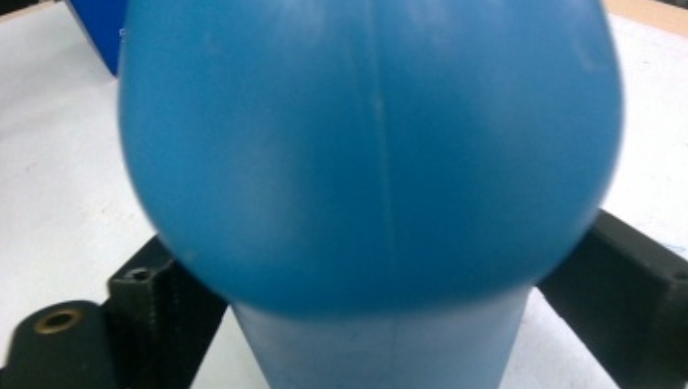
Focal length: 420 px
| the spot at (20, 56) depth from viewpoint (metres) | 0.386 |
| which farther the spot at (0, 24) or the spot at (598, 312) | spot at (0, 24) |
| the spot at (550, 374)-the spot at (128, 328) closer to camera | spot at (128, 328) |
